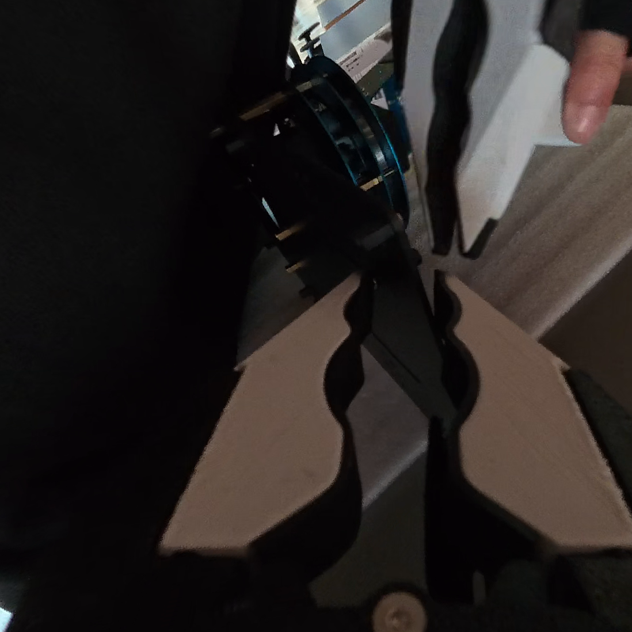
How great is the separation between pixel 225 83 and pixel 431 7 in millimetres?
125

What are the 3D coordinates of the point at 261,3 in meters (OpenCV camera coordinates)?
(-0.024, -0.163, 0.255)

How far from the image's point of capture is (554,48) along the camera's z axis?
0.124m

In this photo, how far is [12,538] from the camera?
0.312 metres

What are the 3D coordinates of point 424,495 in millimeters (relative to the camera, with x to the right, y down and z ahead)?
(49, 78, 193)

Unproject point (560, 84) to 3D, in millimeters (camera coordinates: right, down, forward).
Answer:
(75, -70, 129)

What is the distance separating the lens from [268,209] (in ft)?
0.981

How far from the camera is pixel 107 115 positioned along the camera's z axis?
0.709ft

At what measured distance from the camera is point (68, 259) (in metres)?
0.214

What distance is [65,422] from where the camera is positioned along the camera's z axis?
261 mm

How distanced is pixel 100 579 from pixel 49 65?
197 millimetres

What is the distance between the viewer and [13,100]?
7.74 inches

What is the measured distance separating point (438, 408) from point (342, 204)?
0.093m

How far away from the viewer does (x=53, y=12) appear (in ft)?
0.639

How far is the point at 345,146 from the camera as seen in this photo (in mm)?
274
